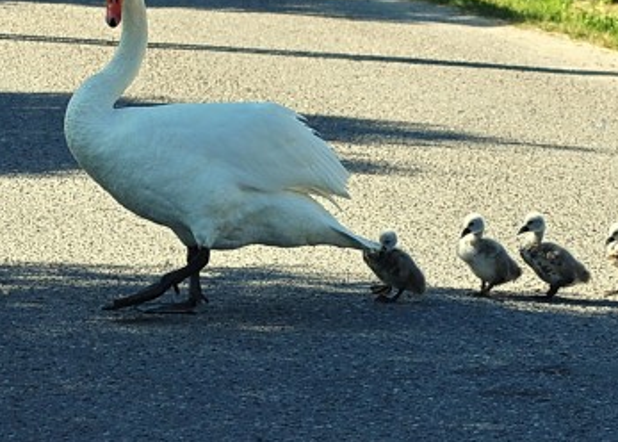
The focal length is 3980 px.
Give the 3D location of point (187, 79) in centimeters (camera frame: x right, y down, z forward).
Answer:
(-80, -93, 2618)

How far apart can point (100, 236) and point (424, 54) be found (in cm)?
1184

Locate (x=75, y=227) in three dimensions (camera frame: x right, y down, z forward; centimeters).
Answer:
(-102, 3, 1744)

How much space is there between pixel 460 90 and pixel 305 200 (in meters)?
11.4

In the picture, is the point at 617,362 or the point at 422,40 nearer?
the point at 617,362

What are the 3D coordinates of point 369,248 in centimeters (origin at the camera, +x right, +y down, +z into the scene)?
(22, 10, 1418)

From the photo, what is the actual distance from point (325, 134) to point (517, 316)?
736 cm

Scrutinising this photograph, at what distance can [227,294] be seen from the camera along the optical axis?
50.0ft

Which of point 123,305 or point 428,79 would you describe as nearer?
point 123,305

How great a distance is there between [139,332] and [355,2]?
68.2ft

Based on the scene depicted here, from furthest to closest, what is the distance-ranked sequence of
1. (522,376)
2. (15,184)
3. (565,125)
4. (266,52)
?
(266,52), (565,125), (15,184), (522,376)

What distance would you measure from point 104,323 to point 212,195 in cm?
74

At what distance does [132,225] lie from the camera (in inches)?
695

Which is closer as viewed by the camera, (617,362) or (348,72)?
(617,362)

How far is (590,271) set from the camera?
1605cm

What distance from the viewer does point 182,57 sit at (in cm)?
2807

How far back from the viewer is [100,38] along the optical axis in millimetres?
29797

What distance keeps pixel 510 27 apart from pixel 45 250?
15825mm

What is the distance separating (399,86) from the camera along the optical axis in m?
25.7

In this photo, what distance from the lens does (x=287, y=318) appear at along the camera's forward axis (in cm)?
1451

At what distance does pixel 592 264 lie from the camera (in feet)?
53.6

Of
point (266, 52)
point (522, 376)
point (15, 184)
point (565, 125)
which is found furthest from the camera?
point (266, 52)

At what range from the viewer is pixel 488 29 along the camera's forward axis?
104 feet
